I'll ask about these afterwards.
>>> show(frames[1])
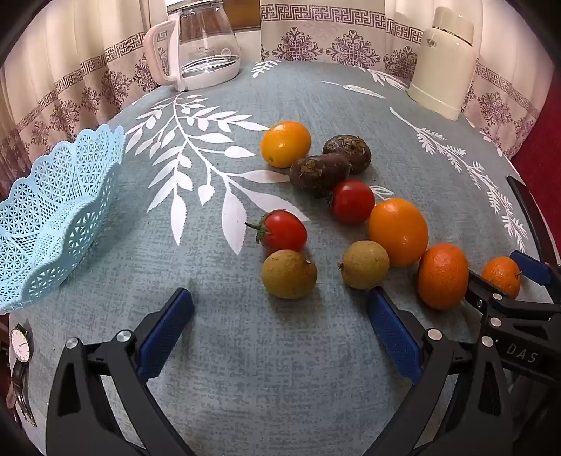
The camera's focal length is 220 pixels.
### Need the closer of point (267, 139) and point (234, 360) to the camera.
Point (234, 360)

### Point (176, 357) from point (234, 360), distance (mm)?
Roughly 31 mm

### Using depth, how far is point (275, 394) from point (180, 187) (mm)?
Roughly 162 mm

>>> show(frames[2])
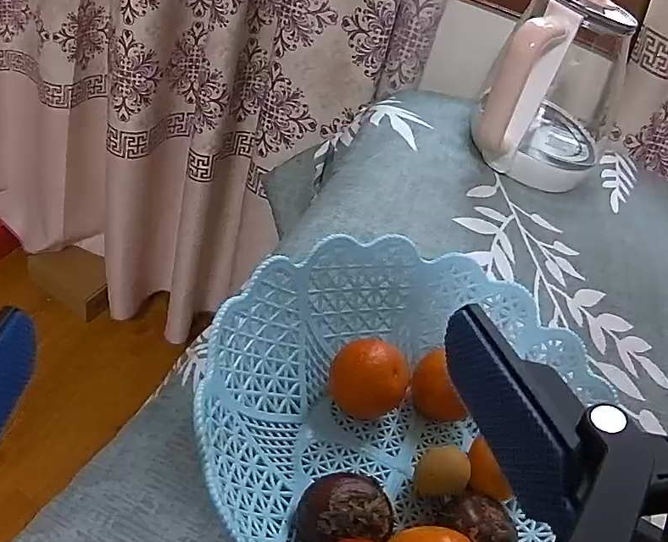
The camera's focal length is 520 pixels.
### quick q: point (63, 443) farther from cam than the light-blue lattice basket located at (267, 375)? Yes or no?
Yes

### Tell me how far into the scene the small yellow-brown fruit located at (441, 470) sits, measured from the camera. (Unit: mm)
Roughly 219 mm

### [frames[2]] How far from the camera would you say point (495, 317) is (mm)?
Roughly 293 mm

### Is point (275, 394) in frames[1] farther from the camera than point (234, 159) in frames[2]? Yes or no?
No

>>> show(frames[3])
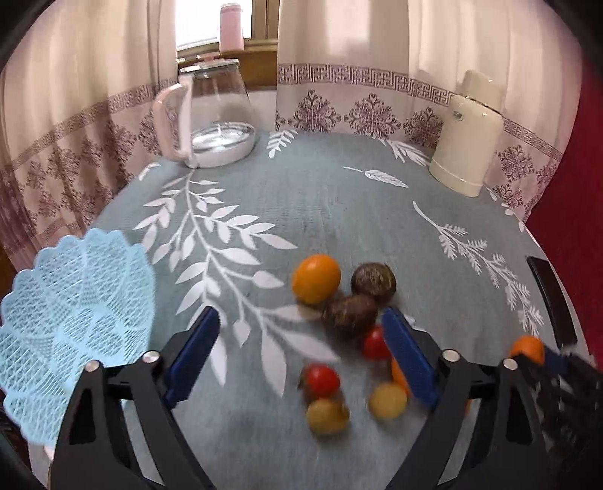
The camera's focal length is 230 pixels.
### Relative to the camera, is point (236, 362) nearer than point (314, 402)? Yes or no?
No

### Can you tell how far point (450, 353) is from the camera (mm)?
Roughly 67 mm

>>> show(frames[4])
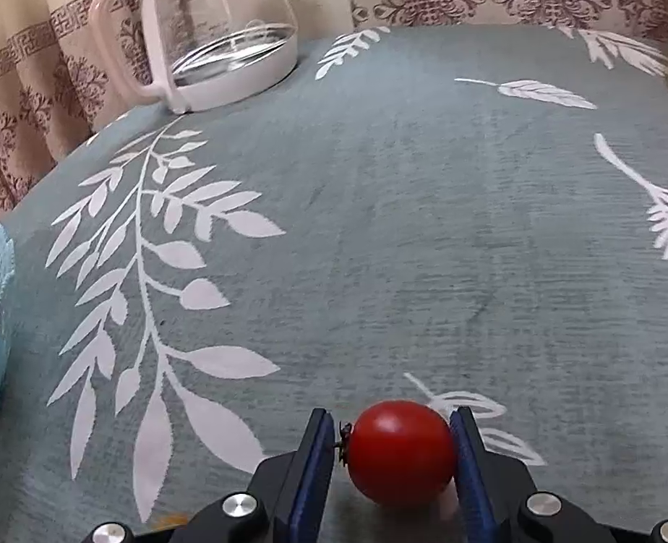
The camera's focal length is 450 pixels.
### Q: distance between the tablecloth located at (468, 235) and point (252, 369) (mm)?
Roughly 109 mm

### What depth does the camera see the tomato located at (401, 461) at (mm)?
Roughly 98 mm

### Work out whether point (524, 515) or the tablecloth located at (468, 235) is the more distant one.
The tablecloth located at (468, 235)

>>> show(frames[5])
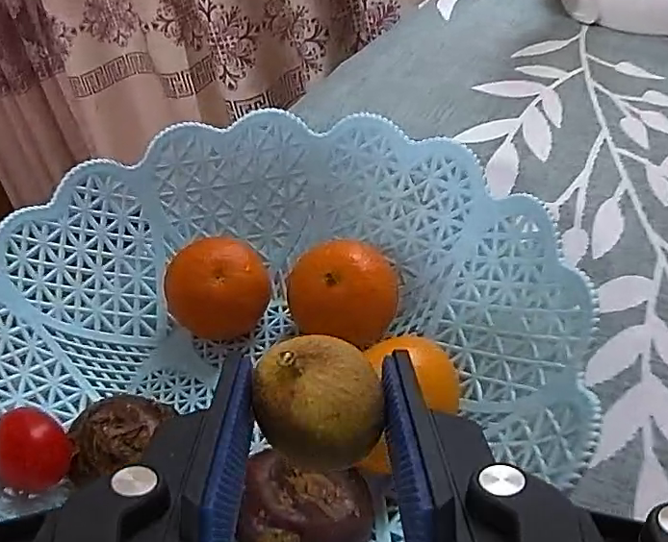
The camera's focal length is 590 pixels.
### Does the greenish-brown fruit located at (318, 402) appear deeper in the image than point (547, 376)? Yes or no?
No

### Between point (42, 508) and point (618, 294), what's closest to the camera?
Point (42, 508)

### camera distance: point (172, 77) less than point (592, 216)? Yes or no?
No

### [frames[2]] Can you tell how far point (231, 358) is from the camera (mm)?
Roughly 208 mm

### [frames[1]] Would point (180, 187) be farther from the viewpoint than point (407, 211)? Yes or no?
Yes

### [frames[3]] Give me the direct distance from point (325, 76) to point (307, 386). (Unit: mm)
Roughly 602 mm

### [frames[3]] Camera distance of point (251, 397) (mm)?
Roughly 137 mm

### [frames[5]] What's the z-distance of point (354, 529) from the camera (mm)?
Roughly 153 mm

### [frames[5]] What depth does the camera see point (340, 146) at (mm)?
Roughly 240 mm

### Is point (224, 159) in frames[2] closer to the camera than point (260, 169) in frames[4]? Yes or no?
No

